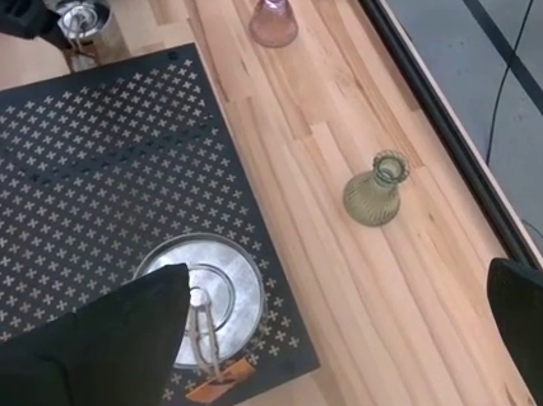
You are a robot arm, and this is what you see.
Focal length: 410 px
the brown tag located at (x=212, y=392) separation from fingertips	166 mm
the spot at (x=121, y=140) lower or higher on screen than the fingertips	higher
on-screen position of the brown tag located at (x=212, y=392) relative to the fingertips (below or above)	below
